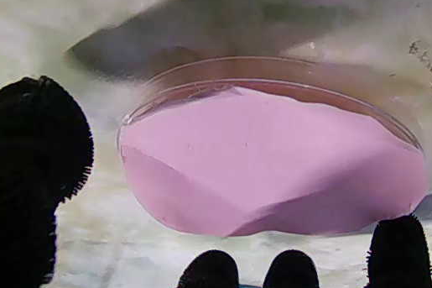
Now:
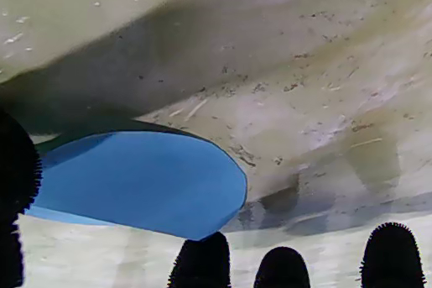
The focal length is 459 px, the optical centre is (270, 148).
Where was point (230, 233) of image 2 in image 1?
out of view
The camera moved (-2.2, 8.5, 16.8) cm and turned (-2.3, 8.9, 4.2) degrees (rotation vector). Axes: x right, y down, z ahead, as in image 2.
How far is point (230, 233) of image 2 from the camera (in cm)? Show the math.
Same point in image 1: out of view, so can't triangulate
Depth by eye: about 16.6 cm
